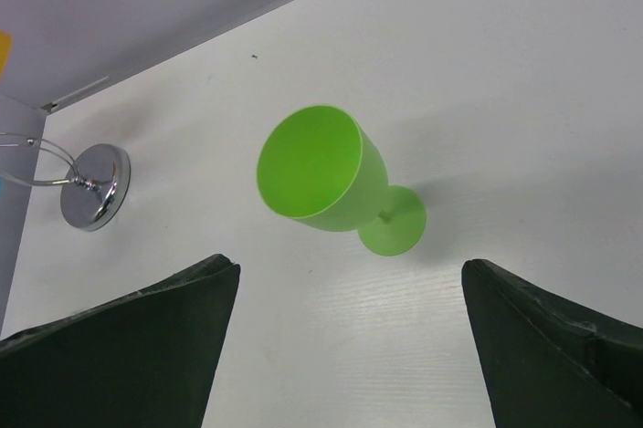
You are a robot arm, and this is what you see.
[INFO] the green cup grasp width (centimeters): 7.0
